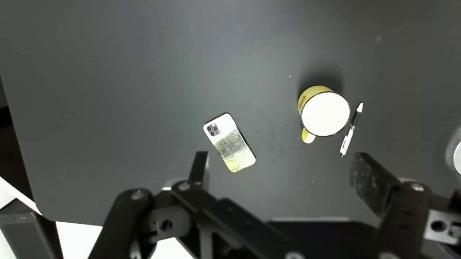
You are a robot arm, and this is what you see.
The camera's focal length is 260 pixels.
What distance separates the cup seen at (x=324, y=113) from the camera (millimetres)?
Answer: I'd say 526 mm.
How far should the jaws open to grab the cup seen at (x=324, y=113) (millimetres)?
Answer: About 98 mm.
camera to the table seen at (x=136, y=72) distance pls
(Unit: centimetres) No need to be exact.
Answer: Somewhere near 61 cm.
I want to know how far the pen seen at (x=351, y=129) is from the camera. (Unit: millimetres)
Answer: Estimated at 623 mm.
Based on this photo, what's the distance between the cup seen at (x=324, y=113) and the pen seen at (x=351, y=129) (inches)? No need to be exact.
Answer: Straight line: 6 in.
